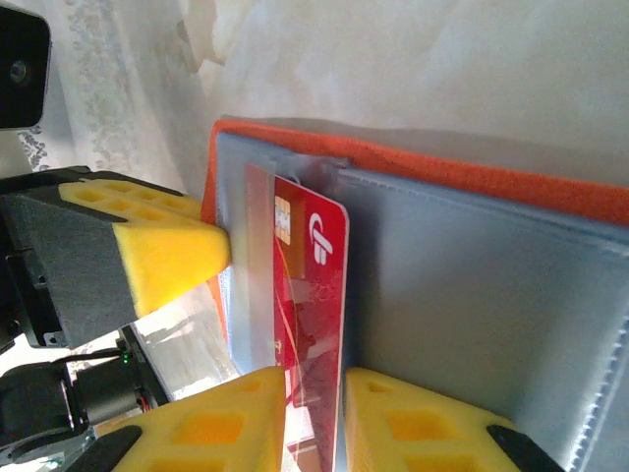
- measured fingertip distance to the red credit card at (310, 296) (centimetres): 2
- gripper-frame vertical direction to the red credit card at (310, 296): up
